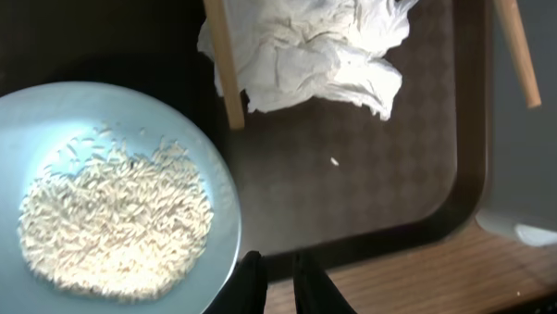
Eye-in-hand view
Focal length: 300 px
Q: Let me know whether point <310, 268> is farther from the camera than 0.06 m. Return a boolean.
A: true
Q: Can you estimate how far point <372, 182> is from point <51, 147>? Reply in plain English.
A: Straight line: 0.183 m.
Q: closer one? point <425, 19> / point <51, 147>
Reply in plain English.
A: Point <51, 147>, by the look of it.
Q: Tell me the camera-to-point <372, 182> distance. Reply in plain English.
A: The depth is 0.197 m.
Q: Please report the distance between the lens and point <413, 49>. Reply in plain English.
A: It's roughly 0.191 m from the lens.
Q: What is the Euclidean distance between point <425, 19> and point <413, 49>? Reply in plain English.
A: roughly 0.020 m
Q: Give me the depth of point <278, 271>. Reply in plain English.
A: That's 0.185 m.
